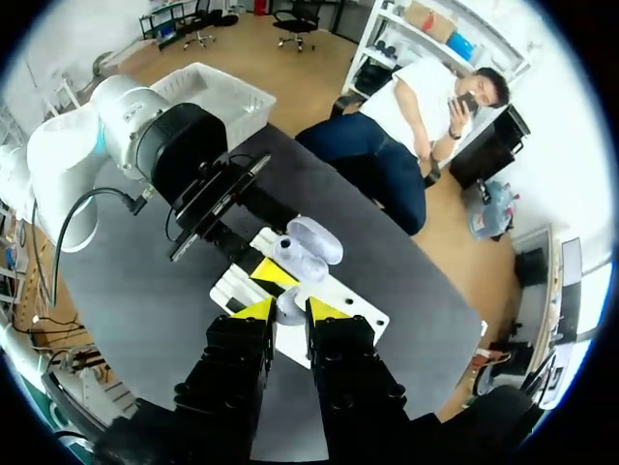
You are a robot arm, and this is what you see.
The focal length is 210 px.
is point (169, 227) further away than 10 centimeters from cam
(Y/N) Y
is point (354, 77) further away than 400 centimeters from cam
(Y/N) N
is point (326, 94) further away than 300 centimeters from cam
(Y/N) N
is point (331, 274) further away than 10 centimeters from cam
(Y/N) Y
